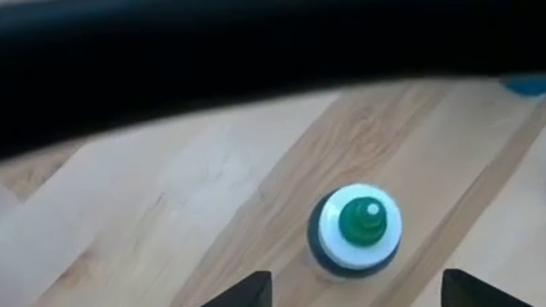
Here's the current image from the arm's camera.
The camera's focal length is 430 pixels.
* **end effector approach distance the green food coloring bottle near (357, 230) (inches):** 1.2
